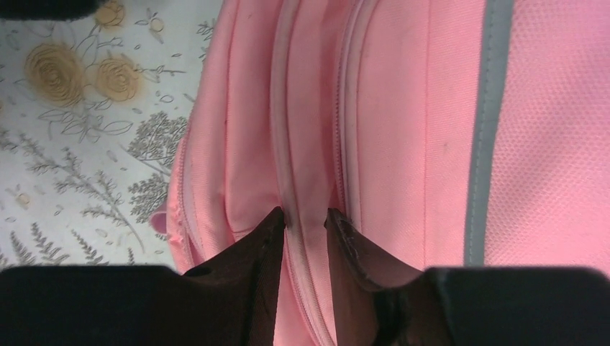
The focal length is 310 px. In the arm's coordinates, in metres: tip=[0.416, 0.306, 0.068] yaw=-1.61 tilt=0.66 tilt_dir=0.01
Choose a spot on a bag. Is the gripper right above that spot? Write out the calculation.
Bag: at (403, 108)
Going straight down, the gripper lands at: (306, 214)
Gap right in the picture ≈ 0.045 m
Gap up in the picture ≈ 0.050 m
Picture right, in the arm's axes = (cos(yaw), sin(yaw)) = (cos(-1.61), sin(-1.61)) = (-0.039, -0.999)
Picture up, in the arm's axes = (-sin(yaw), cos(yaw)) = (0.999, -0.039)
Move = gap right * picture right + gap up * picture up = 0.045 * (-0.039, -0.999) + 0.050 * (0.999, -0.039) = (0.048, -0.047) m
Goal = tip + move = (0.416, 0.306) + (0.048, -0.047) = (0.464, 0.259) m
Length of the move = sqrt(0.048^2 + (-0.047)^2) = 0.067 m
Lined up (within 0.02 m)? 0.067 >= 0.02, so no
